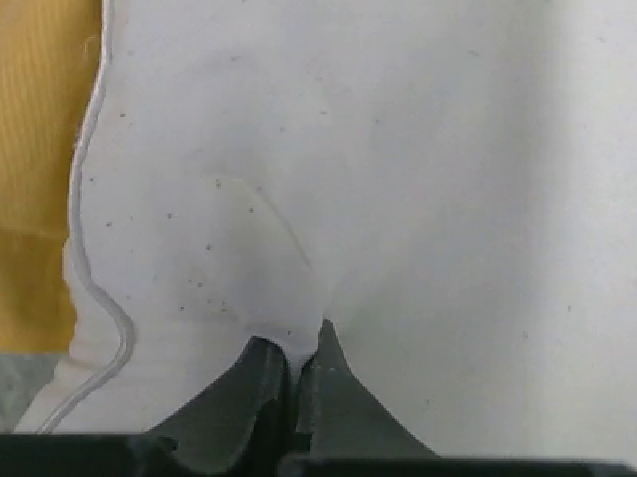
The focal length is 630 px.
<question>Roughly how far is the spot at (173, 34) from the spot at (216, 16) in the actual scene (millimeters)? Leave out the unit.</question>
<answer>11</answer>
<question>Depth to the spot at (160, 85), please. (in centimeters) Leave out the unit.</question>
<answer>15.3</answer>
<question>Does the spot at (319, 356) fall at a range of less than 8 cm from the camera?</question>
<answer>No.</answer>
